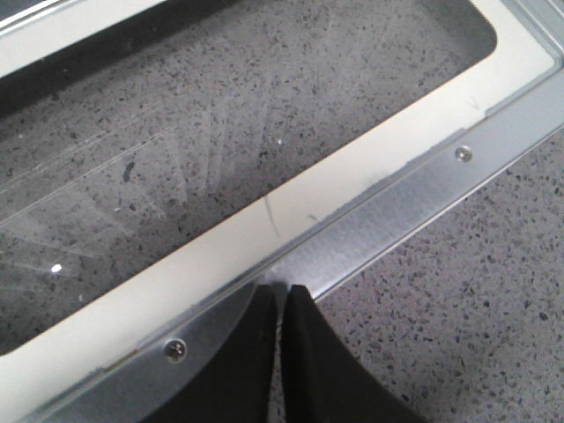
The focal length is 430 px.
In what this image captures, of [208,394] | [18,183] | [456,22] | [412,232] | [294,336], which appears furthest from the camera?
[456,22]

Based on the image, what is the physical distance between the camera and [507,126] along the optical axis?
167 mm

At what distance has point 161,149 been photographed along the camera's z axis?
0.19 m

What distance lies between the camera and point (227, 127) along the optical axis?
197 mm

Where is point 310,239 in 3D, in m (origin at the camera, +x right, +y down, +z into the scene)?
(0.010, 0.015, 0.147)

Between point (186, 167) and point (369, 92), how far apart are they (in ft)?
0.31

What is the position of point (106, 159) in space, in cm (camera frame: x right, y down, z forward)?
(-7.6, -1.5, 18.8)

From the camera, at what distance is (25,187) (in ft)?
0.60

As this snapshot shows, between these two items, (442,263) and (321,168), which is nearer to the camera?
(321,168)

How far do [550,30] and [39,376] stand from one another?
0.23 metres

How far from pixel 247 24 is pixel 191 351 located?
0.508ft

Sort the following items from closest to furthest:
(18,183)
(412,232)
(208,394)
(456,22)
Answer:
1. (208,394)
2. (412,232)
3. (18,183)
4. (456,22)

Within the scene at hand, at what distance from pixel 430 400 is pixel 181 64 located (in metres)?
0.18

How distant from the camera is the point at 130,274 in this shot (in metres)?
0.17

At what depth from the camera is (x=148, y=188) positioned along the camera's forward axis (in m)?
0.18

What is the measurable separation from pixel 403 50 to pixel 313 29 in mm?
46

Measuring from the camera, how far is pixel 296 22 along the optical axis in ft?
0.71

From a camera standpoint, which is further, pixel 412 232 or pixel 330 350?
pixel 412 232

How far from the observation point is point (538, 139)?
16.6 cm

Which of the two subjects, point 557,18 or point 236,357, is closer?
point 236,357

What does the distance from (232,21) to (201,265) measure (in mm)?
130

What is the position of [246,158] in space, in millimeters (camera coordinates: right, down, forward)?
(-16, -16, 193)

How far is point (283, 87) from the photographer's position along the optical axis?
0.20 m
